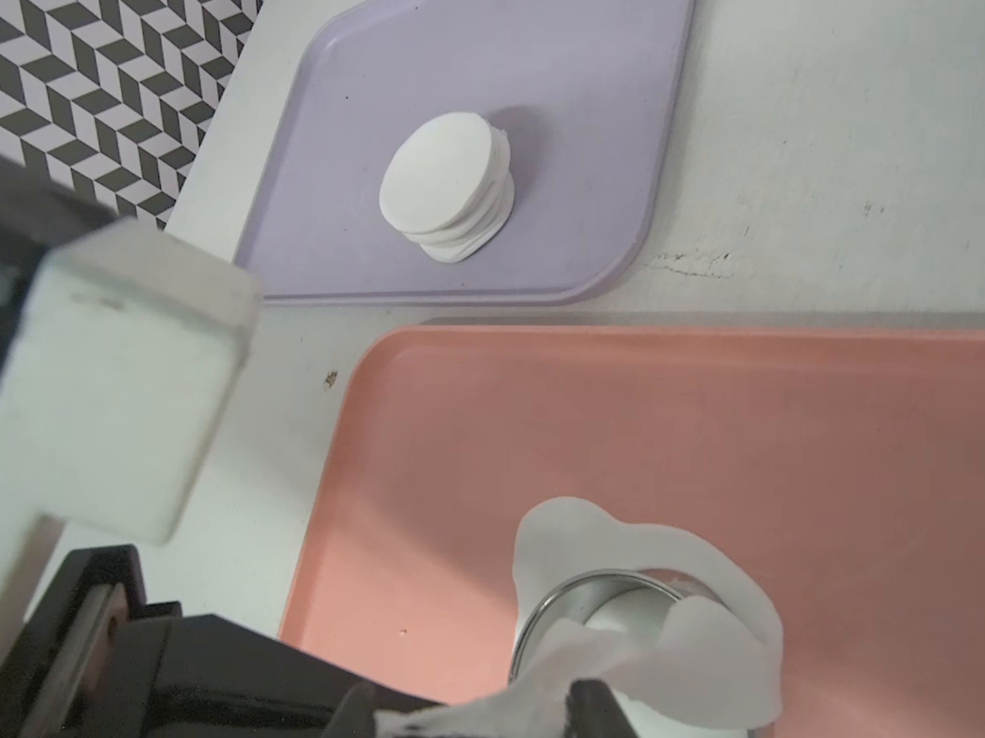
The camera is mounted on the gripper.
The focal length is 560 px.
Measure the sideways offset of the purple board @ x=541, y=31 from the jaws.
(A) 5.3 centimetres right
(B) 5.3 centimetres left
A
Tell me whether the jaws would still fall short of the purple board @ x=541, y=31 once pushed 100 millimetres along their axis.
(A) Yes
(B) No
A
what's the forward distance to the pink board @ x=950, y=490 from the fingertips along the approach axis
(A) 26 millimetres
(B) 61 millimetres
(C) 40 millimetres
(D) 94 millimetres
B
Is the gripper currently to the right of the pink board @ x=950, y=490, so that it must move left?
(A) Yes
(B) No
B
